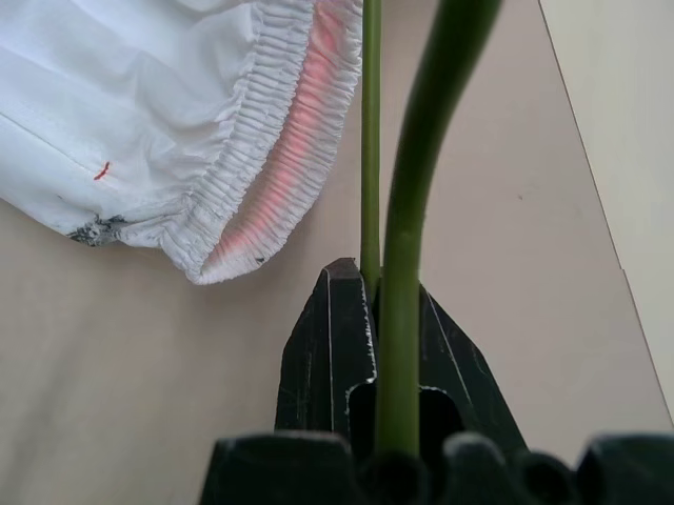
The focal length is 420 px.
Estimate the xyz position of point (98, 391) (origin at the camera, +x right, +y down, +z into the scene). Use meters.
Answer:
(-0.096, 0.057, 0.167)

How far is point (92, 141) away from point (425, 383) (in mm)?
149

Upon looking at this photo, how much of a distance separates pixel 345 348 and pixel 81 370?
14.9 centimetres

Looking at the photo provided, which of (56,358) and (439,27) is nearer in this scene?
(439,27)

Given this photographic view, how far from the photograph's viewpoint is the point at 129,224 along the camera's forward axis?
14.9cm

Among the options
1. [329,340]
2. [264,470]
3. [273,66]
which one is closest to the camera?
[264,470]

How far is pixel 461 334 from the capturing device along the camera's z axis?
0.069 m

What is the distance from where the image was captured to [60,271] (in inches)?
6.36

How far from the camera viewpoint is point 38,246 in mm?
159

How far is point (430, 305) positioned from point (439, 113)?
0.032 m

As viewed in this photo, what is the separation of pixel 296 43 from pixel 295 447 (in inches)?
4.19

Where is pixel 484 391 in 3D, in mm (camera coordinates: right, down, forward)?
(22, 21, 62)

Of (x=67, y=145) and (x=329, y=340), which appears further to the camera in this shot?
(x=67, y=145)

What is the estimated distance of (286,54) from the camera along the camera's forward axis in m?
0.119

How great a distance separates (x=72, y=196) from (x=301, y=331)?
122 millimetres

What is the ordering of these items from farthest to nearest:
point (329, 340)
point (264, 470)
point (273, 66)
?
1. point (273, 66)
2. point (329, 340)
3. point (264, 470)

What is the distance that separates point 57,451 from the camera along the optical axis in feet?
0.527

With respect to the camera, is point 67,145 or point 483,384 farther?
point 67,145

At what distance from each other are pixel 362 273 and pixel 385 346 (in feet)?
0.073

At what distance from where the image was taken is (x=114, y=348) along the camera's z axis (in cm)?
16.8

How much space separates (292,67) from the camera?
0.121 meters

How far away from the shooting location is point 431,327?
6.9cm

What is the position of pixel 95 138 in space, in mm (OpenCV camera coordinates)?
(-88, -42, 151)
